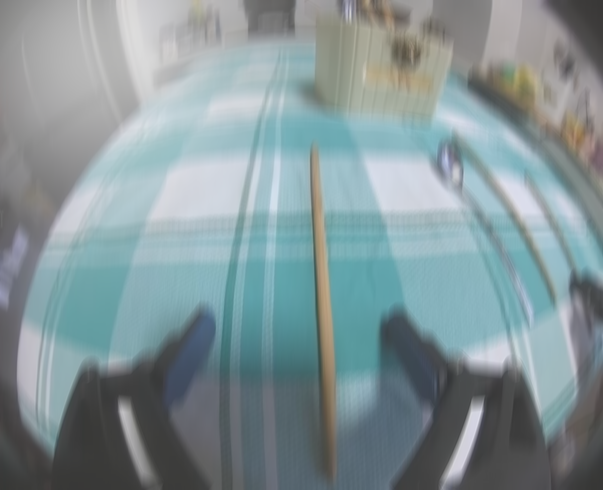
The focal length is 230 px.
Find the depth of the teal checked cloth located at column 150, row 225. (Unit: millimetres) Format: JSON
{"answer_mm": 149}

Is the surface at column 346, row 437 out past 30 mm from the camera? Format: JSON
{"answer": true}

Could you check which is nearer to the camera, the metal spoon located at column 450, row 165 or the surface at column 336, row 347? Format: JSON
{"answer": "surface at column 336, row 347"}

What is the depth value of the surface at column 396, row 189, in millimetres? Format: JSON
{"answer_mm": 167}

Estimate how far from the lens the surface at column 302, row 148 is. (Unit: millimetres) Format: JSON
{"answer_mm": 196}

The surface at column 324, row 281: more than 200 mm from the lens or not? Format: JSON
{"answer": false}

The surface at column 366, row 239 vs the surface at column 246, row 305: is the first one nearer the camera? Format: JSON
{"answer": false}

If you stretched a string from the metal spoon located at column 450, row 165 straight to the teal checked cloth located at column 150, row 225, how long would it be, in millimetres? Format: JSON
{"answer_mm": 256}

